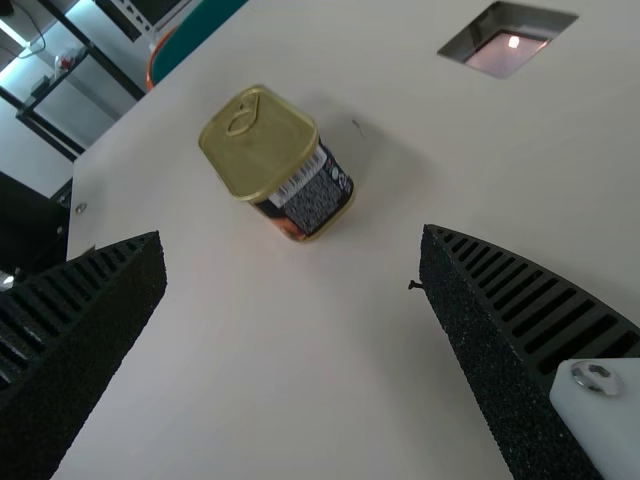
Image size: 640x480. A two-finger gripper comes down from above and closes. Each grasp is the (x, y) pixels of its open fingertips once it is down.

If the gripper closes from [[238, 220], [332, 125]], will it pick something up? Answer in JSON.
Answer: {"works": true}

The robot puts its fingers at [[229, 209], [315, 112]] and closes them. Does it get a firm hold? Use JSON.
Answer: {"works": true}

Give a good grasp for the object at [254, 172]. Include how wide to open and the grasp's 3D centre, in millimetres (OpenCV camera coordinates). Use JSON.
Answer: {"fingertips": [[234, 212], [328, 123]], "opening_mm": 81, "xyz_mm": [-25, -44, 245]}

